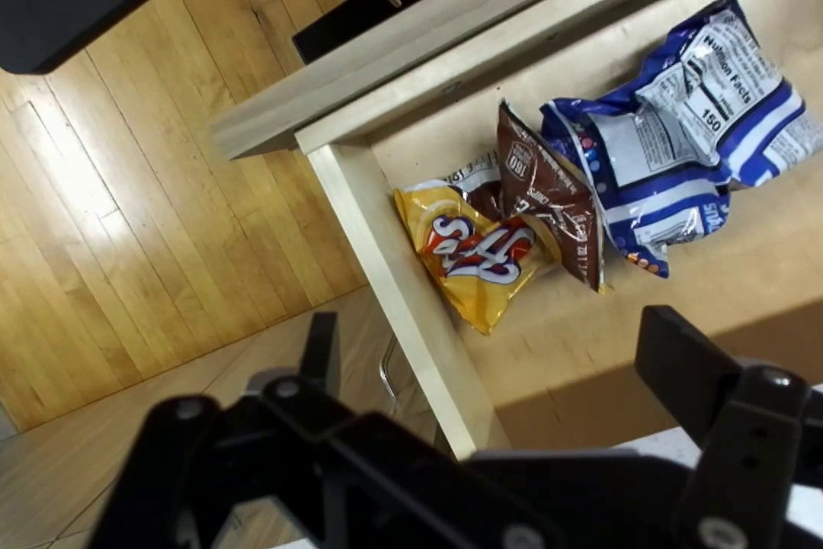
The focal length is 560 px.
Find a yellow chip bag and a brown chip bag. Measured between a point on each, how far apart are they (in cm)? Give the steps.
Yellow chip bag: at (482, 254), depth ≈ 34.7 cm
Brown chip bag: at (547, 195), depth ≈ 30.9 cm
Offset in the image plane ≈ 4.3 cm
Depth offset = 34.7 - 30.9 = 3.8 cm
Total distance = √(offset in the image plane² + depth offset²) = √(4.3² + 3.8²) = 5.7 cm
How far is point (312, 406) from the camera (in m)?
0.110
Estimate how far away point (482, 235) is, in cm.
34.9
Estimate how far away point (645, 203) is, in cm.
29.3
